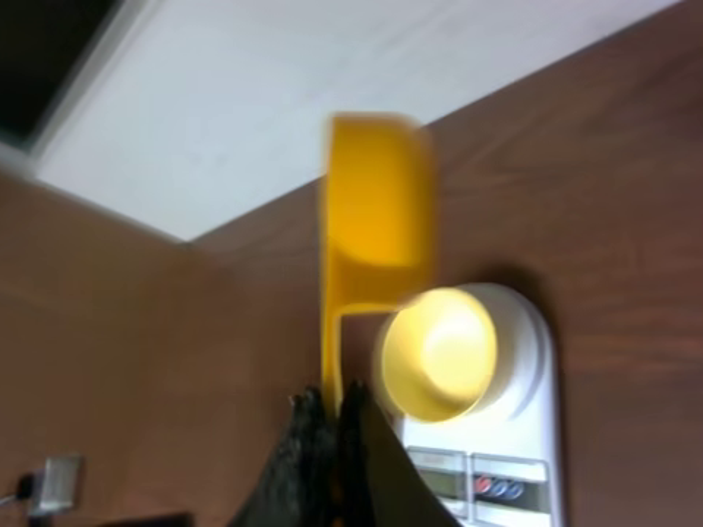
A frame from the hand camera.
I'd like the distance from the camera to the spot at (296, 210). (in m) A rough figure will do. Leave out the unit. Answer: 0.83
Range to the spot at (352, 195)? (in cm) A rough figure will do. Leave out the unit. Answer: 11
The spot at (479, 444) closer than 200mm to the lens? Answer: nope
